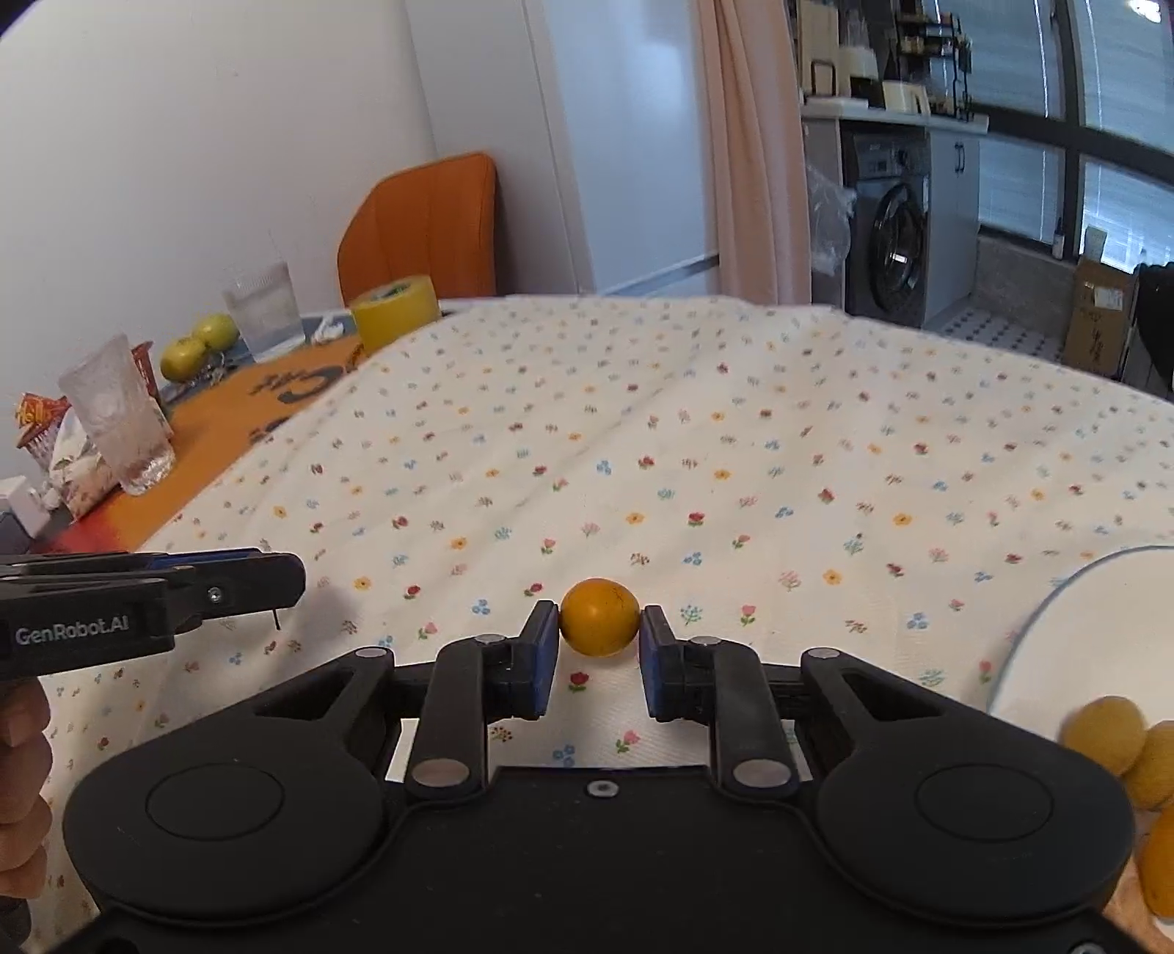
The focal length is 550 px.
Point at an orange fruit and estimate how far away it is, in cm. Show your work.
Position in the image: (600, 617)
Endpoints: (600, 578), (600, 657)
Span in pixels = 657 - 578 = 79 px
Real span ≈ 2.2 cm
Distance from the camera = focal length · real span / span in pixels = 550 · 2.2 / 79 = 15.3 cm
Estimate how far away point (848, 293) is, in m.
1.378
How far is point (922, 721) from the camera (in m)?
0.060
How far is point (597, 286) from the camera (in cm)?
91.7
